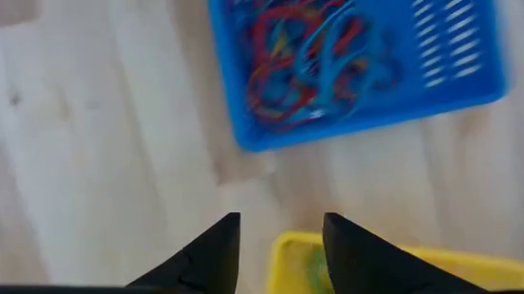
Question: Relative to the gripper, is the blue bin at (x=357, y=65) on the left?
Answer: No

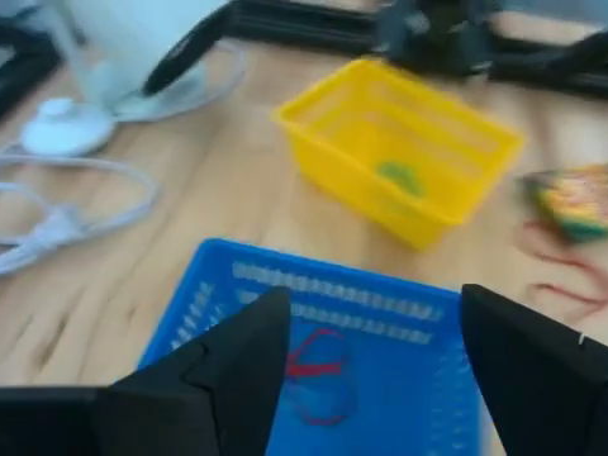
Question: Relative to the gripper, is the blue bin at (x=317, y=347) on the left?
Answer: Yes

